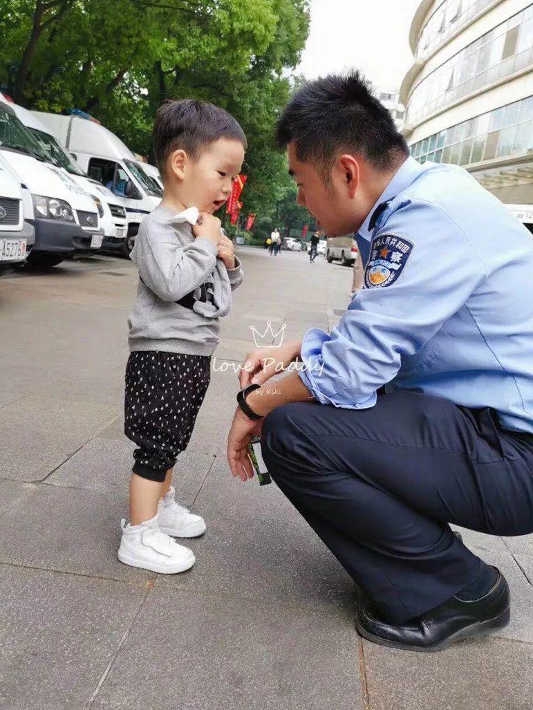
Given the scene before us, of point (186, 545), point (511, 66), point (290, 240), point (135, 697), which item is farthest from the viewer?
point (290, 240)

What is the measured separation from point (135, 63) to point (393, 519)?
49.8 ft

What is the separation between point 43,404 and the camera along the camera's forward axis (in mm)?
3565

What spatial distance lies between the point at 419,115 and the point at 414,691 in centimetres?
4156

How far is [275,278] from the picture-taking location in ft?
51.0

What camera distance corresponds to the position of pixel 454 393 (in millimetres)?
1830

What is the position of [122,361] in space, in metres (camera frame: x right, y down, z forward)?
(-1.08, 0.05, 4.86)

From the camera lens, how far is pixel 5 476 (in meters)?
2.56

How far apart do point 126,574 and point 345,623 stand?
67 cm

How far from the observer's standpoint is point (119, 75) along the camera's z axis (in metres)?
17.5

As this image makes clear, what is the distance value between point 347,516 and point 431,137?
123ft

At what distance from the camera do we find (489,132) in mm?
27819

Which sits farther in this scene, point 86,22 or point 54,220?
point 86,22

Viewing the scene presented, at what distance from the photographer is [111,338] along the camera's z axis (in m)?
5.57

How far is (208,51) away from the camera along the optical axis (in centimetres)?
1352

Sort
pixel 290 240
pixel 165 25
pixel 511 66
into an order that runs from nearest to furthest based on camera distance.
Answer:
1. pixel 165 25
2. pixel 511 66
3. pixel 290 240

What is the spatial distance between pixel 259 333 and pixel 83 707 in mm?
5104

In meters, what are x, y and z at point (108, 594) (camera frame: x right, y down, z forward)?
(-0.45, 0.68, 1.86)

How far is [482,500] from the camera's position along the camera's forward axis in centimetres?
173

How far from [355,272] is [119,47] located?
10.5 metres

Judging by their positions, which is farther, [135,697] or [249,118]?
[249,118]

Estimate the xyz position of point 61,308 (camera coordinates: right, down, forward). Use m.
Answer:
(-2.12, -0.48, 6.68)

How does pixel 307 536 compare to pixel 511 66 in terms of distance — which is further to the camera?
pixel 511 66
